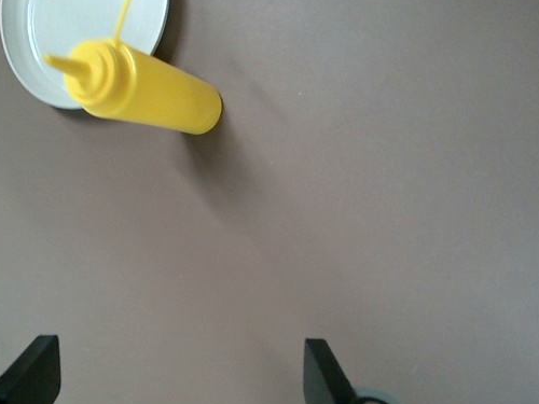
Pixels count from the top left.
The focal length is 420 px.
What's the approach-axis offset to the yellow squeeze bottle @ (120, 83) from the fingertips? It's 85 mm.
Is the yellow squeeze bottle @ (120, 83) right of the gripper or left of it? Left.
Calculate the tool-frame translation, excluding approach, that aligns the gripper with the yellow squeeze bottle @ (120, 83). Shift 41 mm to the left and 114 mm up.
